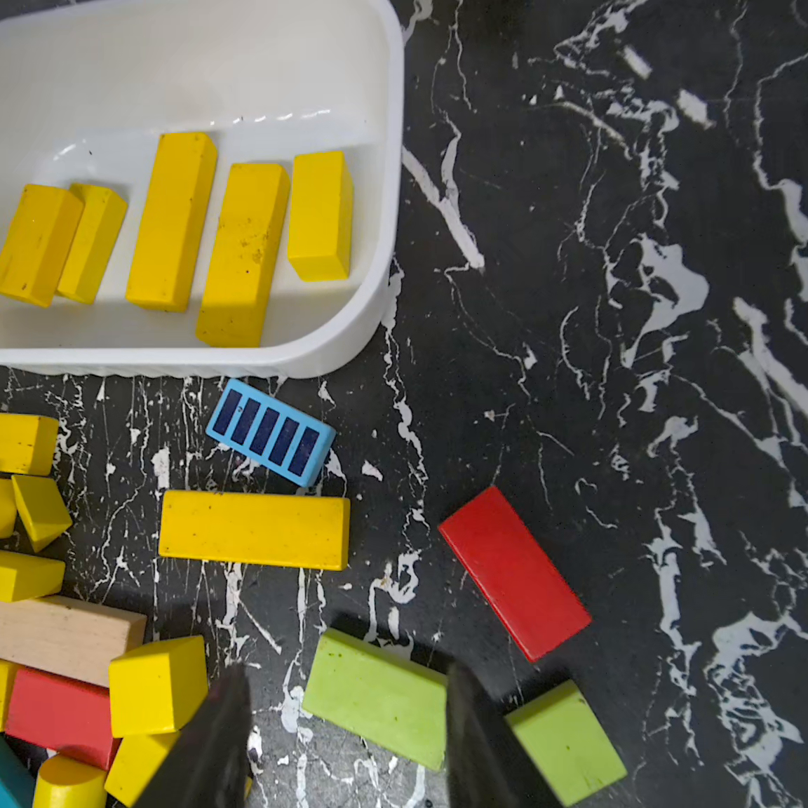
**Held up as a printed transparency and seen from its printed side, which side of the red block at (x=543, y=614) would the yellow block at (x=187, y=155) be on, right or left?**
left

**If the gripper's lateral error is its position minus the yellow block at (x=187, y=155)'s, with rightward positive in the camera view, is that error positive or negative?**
positive

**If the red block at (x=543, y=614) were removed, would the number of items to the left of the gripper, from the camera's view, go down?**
no

